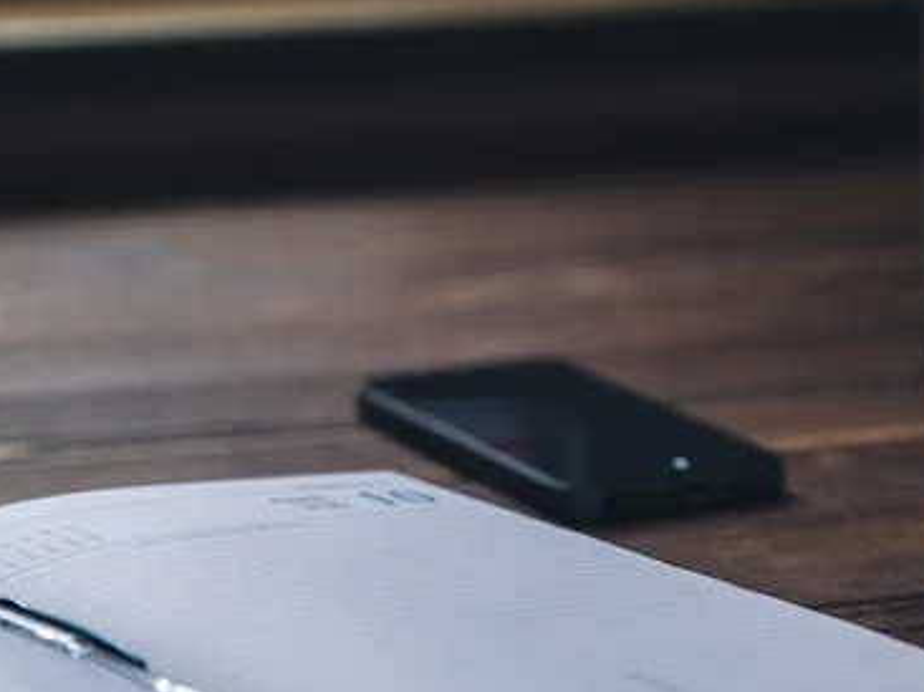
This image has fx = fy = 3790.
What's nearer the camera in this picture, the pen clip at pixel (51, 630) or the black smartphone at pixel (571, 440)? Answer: The pen clip
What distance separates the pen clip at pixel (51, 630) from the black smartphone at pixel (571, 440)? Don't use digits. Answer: Twenty-two centimetres
